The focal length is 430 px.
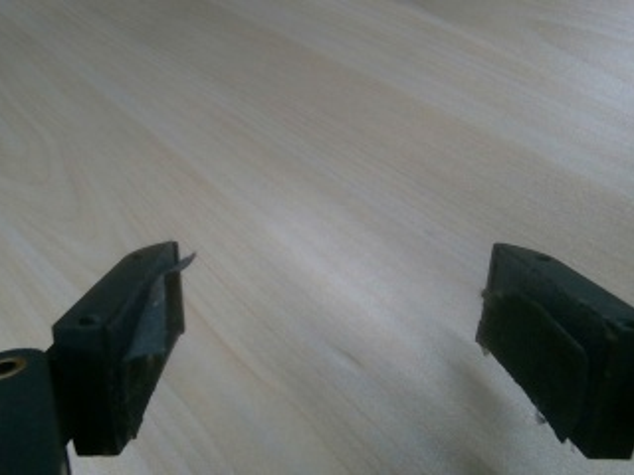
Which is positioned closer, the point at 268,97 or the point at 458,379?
the point at 458,379

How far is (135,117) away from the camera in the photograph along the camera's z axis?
195 millimetres

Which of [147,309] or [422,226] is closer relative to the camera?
[147,309]

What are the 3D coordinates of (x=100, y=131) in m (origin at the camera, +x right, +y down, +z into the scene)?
(-0.101, -0.049, 0.193)

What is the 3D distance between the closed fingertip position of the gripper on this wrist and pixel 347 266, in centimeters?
3.2

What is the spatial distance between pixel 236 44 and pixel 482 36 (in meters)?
0.115

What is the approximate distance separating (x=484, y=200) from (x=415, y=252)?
0.102 feet

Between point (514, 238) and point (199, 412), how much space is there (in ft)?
0.366

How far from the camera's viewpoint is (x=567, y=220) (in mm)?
142

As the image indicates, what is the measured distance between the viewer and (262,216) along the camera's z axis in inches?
6.20

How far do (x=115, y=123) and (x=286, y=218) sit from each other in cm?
10.2

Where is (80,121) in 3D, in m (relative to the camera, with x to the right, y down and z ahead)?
(-0.113, -0.056, 0.199)

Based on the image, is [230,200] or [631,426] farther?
[230,200]

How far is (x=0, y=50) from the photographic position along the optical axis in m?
0.243

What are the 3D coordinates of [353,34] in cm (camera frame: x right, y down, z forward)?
(1.7, -9.6, 20.5)

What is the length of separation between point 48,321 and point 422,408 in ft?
0.416

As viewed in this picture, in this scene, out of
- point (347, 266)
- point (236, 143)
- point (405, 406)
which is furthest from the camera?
point (236, 143)

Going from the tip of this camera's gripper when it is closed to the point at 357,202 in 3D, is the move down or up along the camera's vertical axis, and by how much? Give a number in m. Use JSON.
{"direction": "up", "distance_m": 0.019}

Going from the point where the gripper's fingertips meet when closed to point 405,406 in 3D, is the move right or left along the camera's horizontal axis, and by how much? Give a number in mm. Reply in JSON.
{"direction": "right", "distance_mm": 22}

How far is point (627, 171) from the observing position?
14.9 centimetres

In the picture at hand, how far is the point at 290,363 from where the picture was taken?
0.423 ft

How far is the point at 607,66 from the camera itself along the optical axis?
17.4cm

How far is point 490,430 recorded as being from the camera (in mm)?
114

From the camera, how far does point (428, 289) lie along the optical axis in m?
0.136

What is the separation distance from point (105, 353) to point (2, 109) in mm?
217

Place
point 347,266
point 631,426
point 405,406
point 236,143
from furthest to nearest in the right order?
point 236,143
point 347,266
point 405,406
point 631,426

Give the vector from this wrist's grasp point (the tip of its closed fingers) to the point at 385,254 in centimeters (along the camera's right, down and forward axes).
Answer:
(2.0, -0.1, 3.1)
